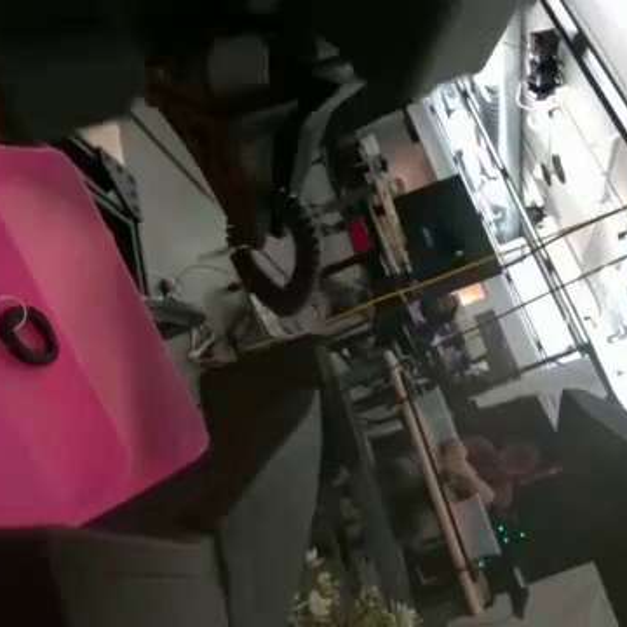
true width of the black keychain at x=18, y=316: 1.8in
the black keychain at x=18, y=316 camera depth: 15.5in
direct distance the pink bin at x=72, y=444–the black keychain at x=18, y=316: 4.0in
